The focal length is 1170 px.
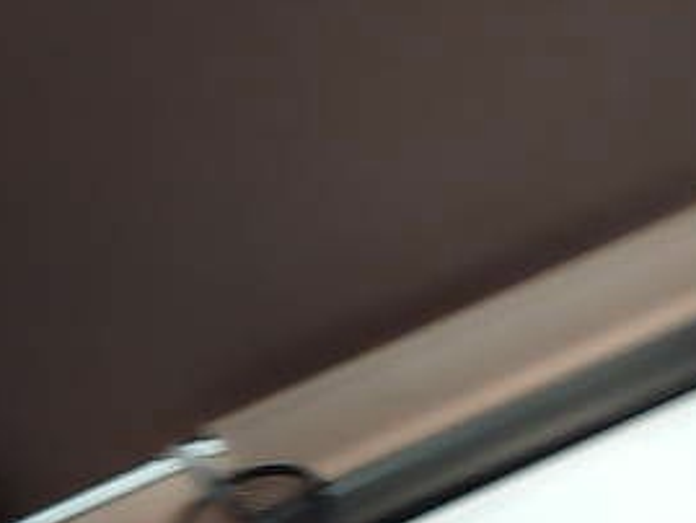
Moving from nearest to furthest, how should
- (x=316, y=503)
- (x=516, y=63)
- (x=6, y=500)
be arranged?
(x=316, y=503) → (x=516, y=63) → (x=6, y=500)

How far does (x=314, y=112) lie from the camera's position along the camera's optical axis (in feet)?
2.244

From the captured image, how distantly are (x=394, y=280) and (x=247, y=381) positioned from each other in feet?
0.384

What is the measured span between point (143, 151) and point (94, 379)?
158mm

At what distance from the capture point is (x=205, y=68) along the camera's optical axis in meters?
0.659

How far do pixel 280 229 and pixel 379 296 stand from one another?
0.083 meters

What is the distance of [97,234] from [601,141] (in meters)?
0.308

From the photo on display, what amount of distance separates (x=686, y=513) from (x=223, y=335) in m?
0.307

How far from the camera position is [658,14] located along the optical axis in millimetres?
691

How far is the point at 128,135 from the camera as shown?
0.672m

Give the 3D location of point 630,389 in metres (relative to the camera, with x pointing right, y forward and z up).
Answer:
(0.173, 0.706, -0.079)

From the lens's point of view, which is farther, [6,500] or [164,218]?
[6,500]

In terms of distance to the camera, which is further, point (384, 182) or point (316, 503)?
point (384, 182)

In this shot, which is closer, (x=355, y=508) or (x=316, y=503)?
(x=316, y=503)

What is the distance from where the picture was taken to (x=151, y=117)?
2.192 ft

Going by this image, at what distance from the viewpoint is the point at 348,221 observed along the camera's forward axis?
725mm

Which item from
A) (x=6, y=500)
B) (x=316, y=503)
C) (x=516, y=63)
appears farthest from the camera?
(x=6, y=500)

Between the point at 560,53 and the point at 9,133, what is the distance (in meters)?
0.309

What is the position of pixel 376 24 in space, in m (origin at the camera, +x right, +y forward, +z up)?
(0.016, 0.664, 0.131)

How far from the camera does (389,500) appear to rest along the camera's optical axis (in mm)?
714

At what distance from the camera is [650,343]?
28.89 inches

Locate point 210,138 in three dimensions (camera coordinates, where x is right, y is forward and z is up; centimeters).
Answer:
(-7.6, 68.0, 6.8)

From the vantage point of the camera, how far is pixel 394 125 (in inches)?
27.43
